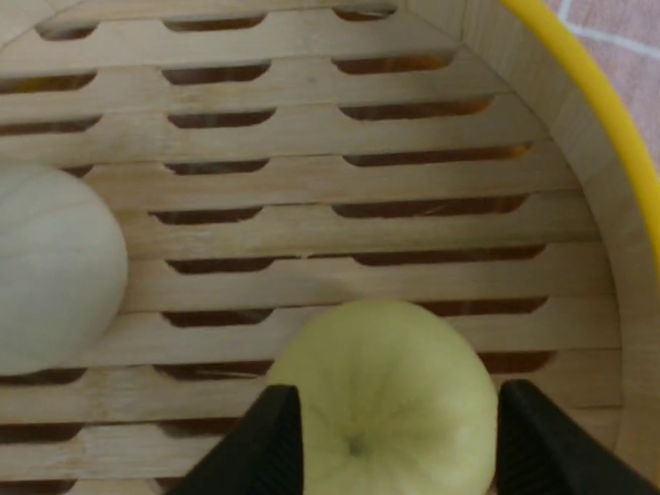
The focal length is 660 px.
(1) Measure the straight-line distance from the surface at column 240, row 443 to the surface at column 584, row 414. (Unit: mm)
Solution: roughly 97 mm
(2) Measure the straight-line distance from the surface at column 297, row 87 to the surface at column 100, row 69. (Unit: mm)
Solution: roughly 57 mm
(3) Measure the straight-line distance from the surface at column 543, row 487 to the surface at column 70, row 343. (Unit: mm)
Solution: roughly 117 mm
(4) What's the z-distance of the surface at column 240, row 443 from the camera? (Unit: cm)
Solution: roughly 9.3 cm
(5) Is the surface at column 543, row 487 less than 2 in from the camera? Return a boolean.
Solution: false
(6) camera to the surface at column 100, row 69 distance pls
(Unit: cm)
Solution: roughly 19.4 cm
